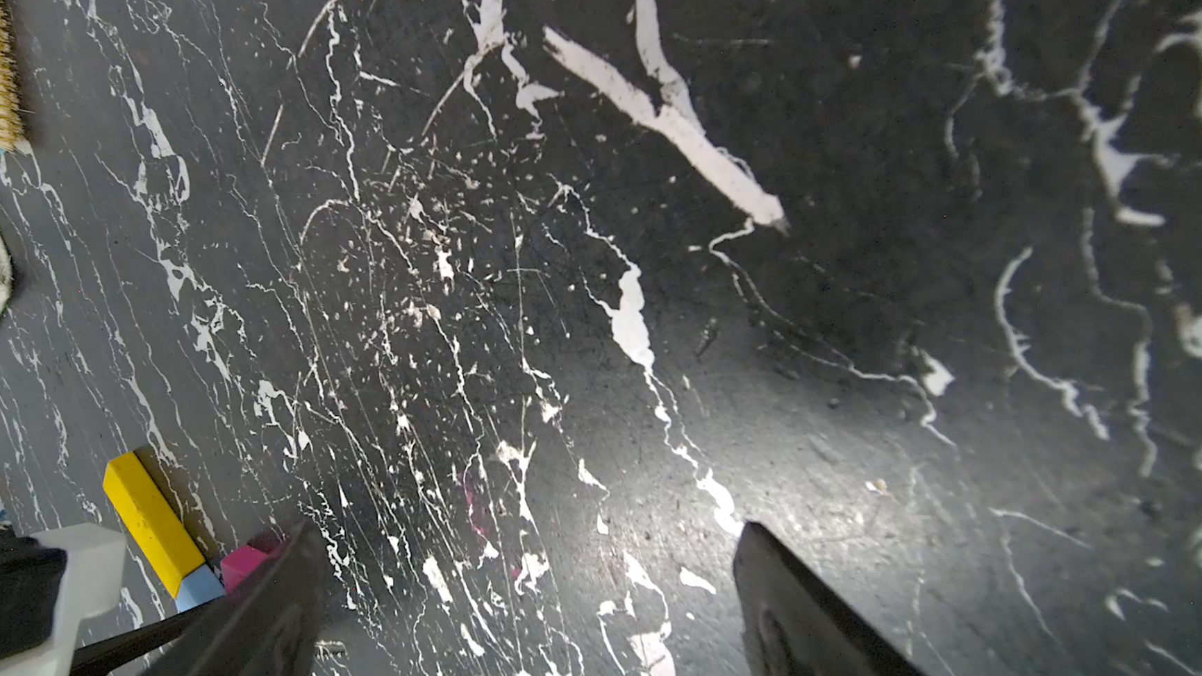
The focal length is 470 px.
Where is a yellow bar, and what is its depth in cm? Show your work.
Pixel: (165, 543)
Endpoints: (111, 461), (186, 575)
Size in the image = sqrt((186 - 111)^2 + (575 - 461)^2) = 136 px
True size: about 8.7 cm
Depth = focal length * true size / size in the image = 470 * 8.7 / 136 = 30.1 cm
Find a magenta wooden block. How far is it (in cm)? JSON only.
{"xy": [244, 554], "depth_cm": 25.4}
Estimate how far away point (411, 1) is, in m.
0.153
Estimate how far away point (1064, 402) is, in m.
0.100
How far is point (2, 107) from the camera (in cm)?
29.3
